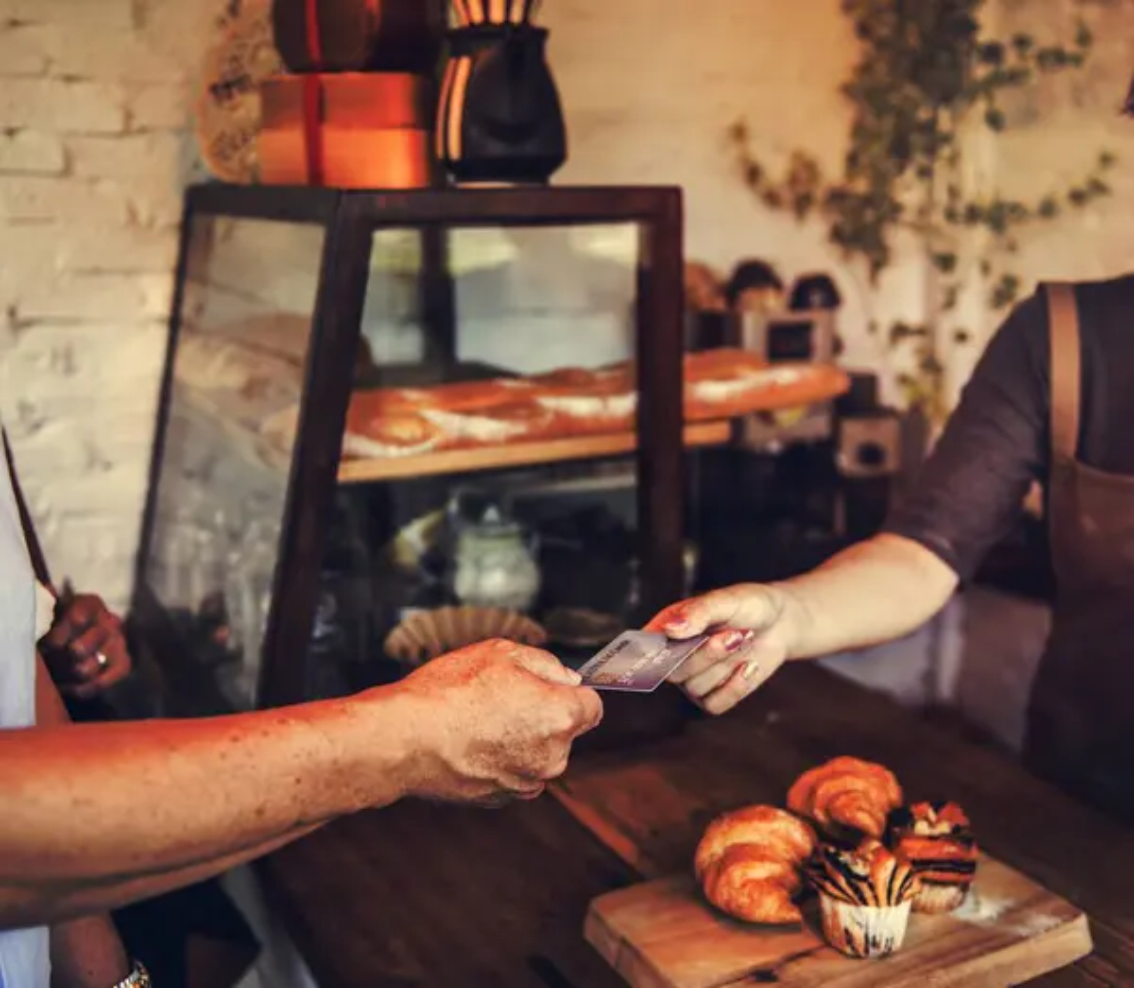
[request] Looking at this photo, what's the depth of the baked pastry in paper cup at <864, 898> in m? Use a full sentence.
[reply] The camera's distance to the baked pastry in paper cup at <864, 898> comes out to 1.28 meters.
[request] Looking at this photo, what's the depth of the croissant at <755, 864> in m? Use a full sentence.
[reply] The camera's distance to the croissant at <755, 864> comes out to 1.33 meters.
[request] Looking at this photo, what's the depth of the credit card at <637, 662> in m? Use a full sentence.
[reply] The camera's distance to the credit card at <637, 662> comes out to 1.26 meters.
[request] Looking at this photo, what's the depth of point <441, 410> in m? Use a full sentence.
[reply] The camera's distance to point <441, 410> comes out to 1.66 meters.
[request] Looking at this photo, what's the depth of point <615, 252> in m? Use a full sentence.
[reply] The camera's distance to point <615, 252> comes out to 1.72 meters.
